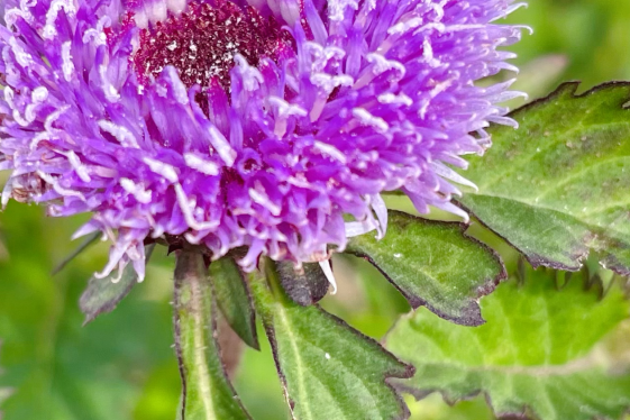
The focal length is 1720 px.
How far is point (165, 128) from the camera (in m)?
0.132
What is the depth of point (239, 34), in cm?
15.1
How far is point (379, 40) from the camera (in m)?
0.132
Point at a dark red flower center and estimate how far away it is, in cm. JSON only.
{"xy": [209, 40], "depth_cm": 15.1}
